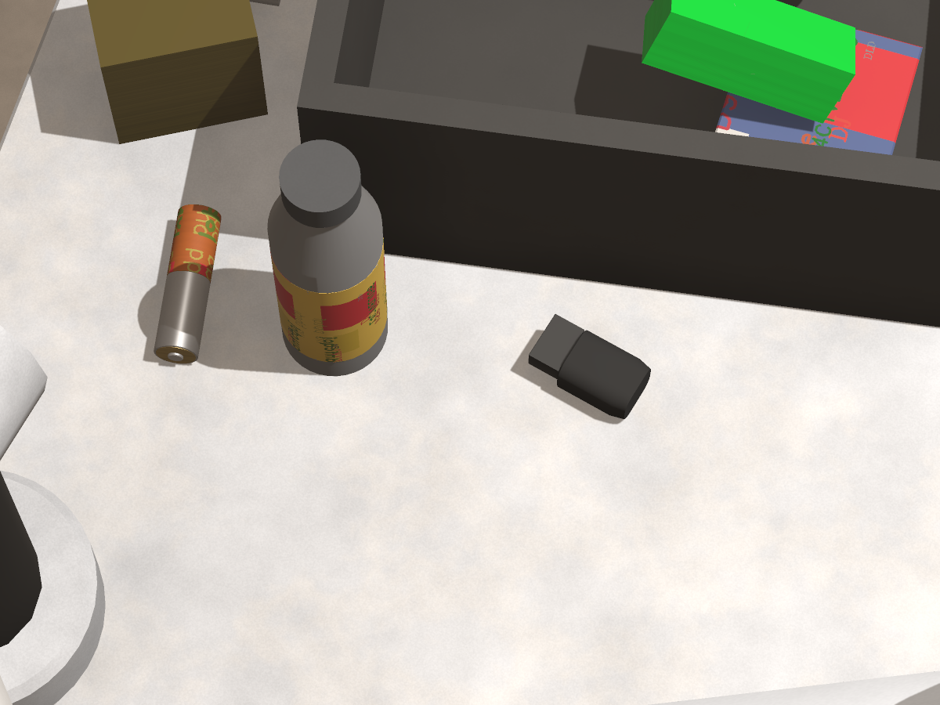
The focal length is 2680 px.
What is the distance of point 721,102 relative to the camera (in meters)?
1.149

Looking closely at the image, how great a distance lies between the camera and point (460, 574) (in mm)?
1067

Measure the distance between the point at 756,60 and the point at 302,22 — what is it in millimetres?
209

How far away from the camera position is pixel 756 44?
3.529ft

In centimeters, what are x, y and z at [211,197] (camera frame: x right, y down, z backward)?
(-11.0, -6.6, -113.3)

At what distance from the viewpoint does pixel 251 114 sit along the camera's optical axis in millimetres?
1146

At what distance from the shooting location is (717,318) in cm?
111.2

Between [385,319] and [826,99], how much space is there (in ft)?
0.662

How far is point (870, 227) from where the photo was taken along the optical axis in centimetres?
103.8

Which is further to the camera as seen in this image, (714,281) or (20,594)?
(714,281)

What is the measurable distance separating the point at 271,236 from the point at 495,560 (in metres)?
0.162

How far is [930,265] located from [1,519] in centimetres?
37.8

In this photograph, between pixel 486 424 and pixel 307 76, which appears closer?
pixel 307 76

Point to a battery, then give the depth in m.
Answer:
(187, 284), 1.097 m

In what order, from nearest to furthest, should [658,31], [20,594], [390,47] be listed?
1. [20,594]
2. [658,31]
3. [390,47]

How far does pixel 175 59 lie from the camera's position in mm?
1090

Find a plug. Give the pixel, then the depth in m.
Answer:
[590,367], 1.081 m

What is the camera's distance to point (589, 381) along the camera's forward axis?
1.080 m

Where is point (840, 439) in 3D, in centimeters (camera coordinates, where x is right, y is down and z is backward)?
(15.1, 3.6, -109.1)
